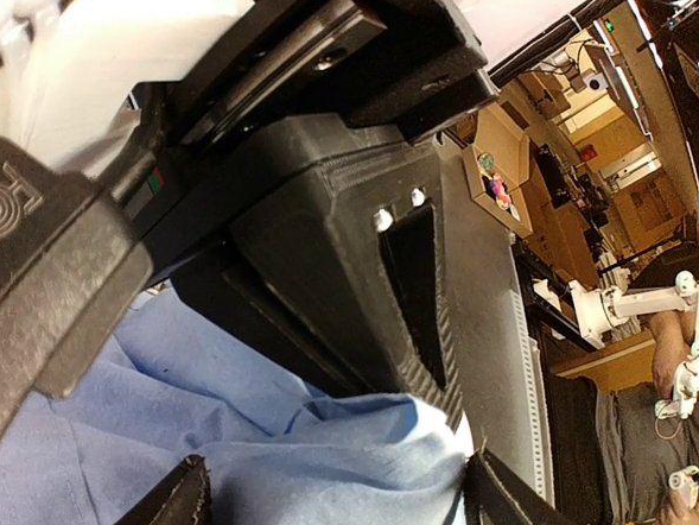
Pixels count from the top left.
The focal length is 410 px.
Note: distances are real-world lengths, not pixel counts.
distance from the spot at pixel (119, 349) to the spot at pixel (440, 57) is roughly 22 centimeters
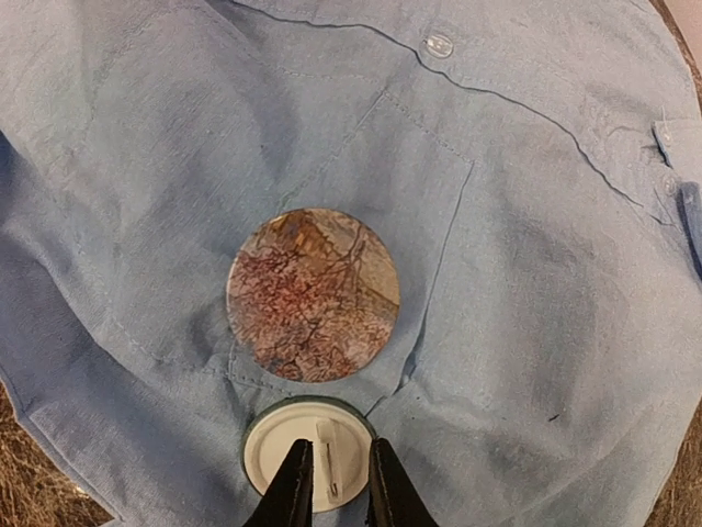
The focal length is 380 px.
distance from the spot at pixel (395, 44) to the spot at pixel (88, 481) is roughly 18 centimeters
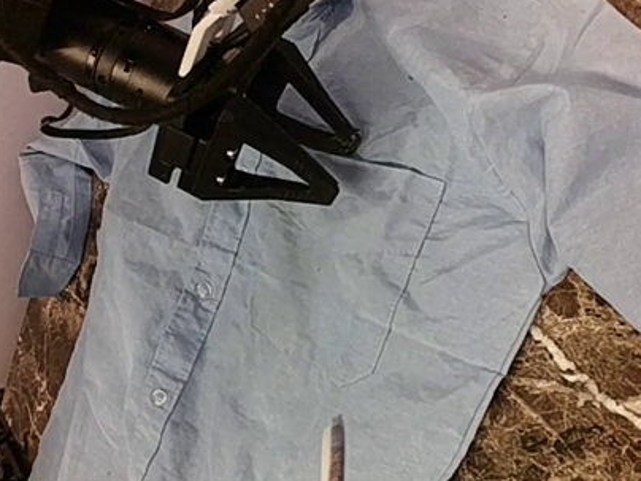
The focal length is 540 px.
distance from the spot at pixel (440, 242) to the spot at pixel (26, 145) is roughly 58 centimeters
